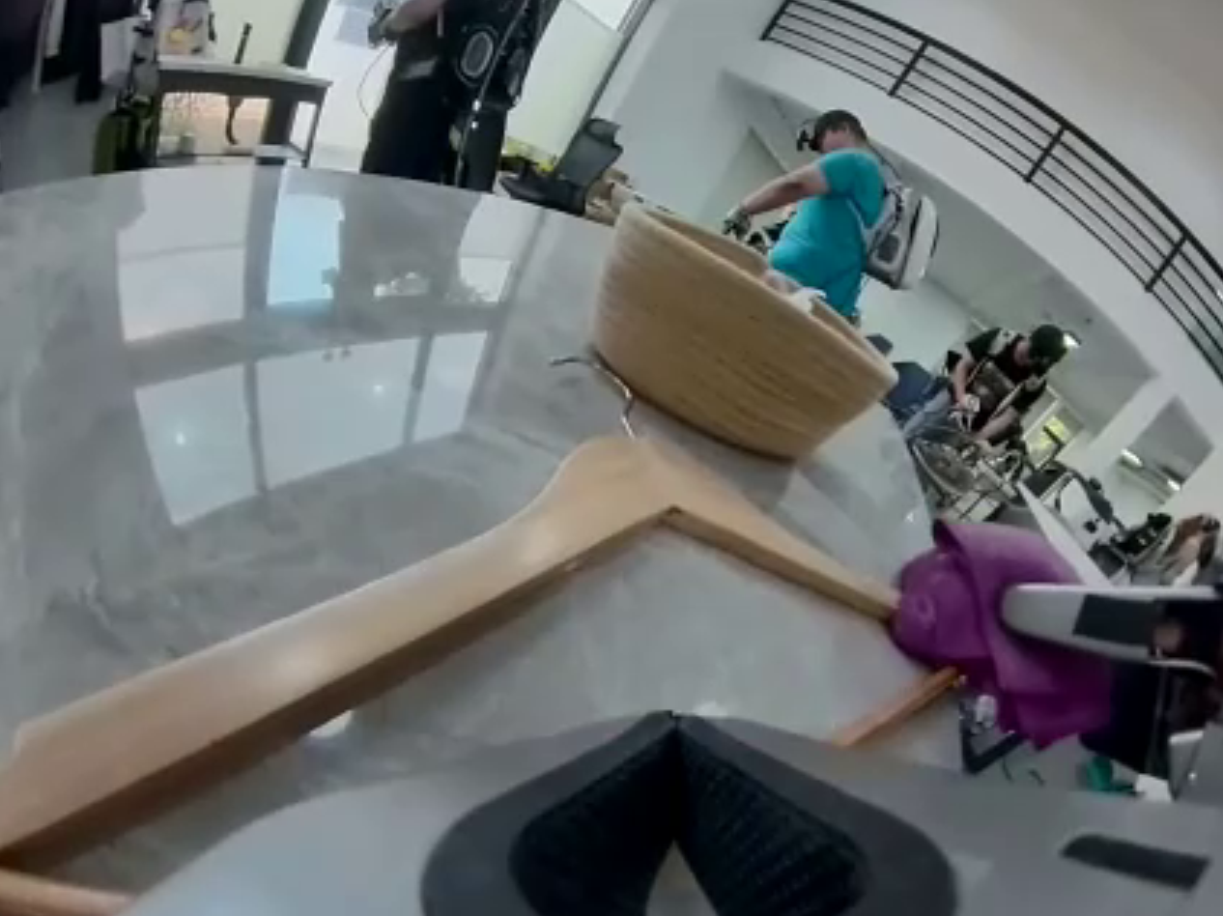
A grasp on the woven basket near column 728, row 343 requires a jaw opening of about 96 mm.
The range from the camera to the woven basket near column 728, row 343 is 227 mm.
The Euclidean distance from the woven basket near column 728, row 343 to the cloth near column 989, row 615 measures 200 mm.
